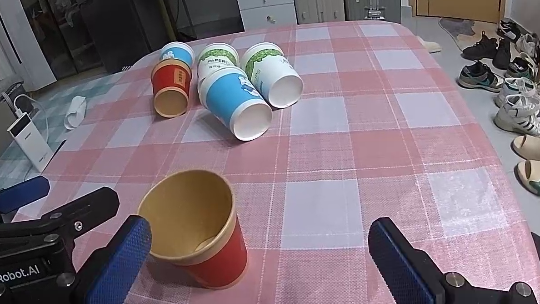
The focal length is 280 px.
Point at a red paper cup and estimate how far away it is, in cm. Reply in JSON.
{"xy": [169, 76], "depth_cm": 41.2}
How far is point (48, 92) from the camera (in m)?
2.177
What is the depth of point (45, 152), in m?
0.580
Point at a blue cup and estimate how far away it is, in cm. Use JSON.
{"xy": [230, 97], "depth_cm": 32.4}
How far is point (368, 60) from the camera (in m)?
0.438
